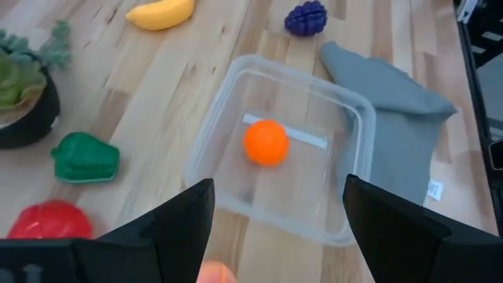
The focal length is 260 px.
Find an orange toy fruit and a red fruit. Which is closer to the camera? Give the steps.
Orange toy fruit: at (266, 137), depth ≈ 27.9 cm
Red fruit: at (51, 220), depth ≈ 20.4 cm
Depths: 20.4 < 27.9
Answer: red fruit
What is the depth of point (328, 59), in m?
0.382
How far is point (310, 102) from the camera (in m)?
0.358
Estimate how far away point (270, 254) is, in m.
0.268
